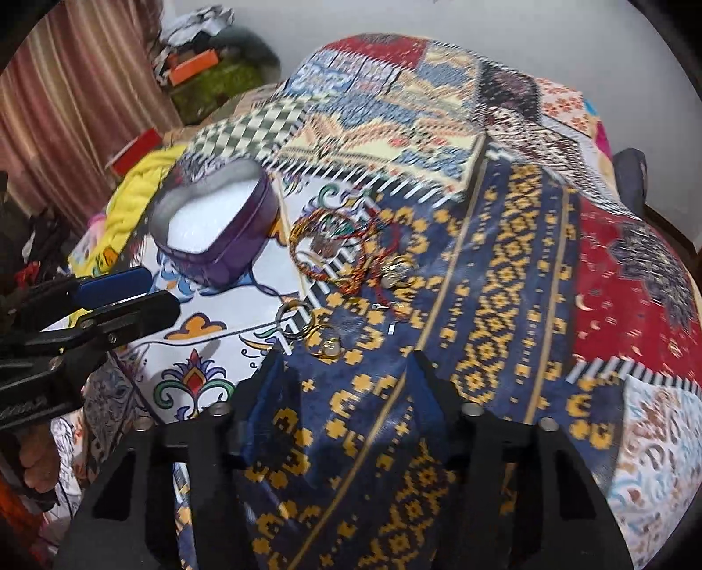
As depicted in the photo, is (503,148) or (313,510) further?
(503,148)

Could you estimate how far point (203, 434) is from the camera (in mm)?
61

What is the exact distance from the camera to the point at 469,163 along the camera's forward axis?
168mm

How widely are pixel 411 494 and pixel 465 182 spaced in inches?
7.35

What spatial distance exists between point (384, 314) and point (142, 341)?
5.89 inches

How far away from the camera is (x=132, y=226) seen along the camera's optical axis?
1.193 ft

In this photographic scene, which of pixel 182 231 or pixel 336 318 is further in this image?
pixel 182 231

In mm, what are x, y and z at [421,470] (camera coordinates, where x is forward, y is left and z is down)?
(102, -37, 84)

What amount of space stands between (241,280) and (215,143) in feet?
0.656

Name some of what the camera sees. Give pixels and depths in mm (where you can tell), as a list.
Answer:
- gold ring (327, 344)
- tin (211, 228): 163 mm
- silver ring (294, 318)
- patchwork cloth (505, 263): 149 mm

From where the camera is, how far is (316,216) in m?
0.191

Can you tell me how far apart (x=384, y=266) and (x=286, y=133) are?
0.604ft

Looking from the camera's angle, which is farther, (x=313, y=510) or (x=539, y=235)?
(x=539, y=235)

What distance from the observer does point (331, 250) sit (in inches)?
6.83

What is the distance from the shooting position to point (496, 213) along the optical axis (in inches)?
6.12

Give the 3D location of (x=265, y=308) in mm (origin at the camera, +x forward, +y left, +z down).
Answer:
(156, 46, 11)

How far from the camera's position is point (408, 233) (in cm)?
16.9

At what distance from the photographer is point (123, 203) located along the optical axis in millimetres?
383
